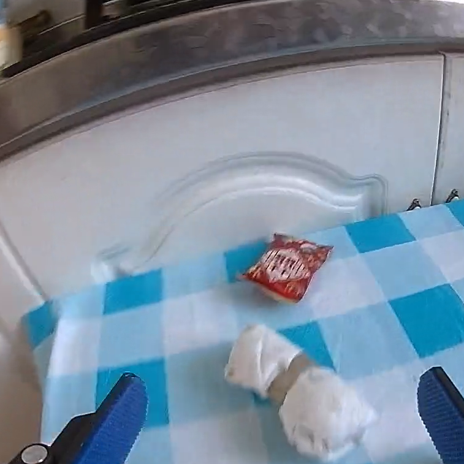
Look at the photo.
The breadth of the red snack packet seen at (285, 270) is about 4.4 cm.
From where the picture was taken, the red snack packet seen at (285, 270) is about 28.5 cm away.
